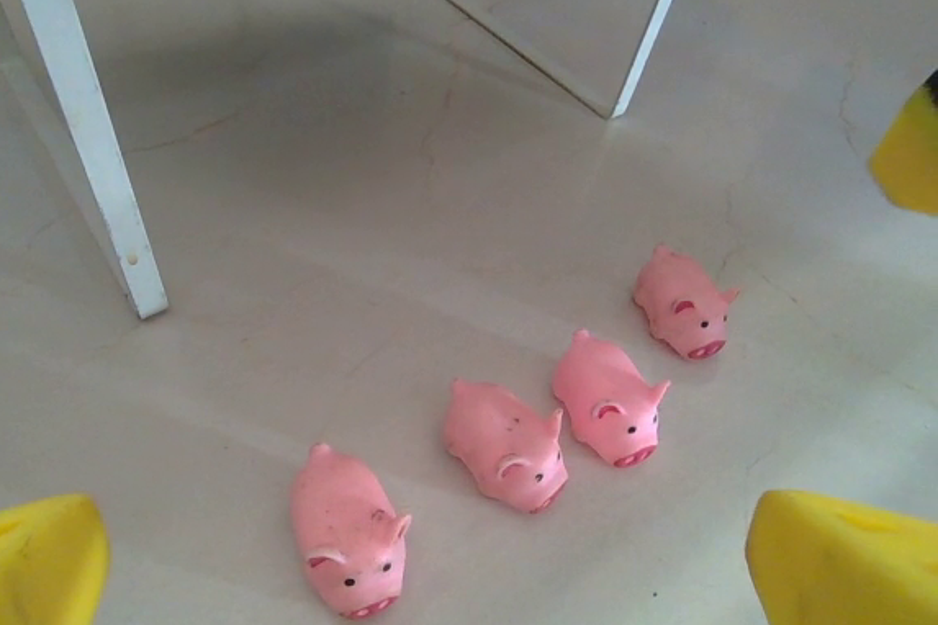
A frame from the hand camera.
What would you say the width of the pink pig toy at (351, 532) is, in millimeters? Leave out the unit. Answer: 30
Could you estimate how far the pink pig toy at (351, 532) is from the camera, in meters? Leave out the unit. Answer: 0.184
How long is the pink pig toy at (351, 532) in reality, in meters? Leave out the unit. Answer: 0.046
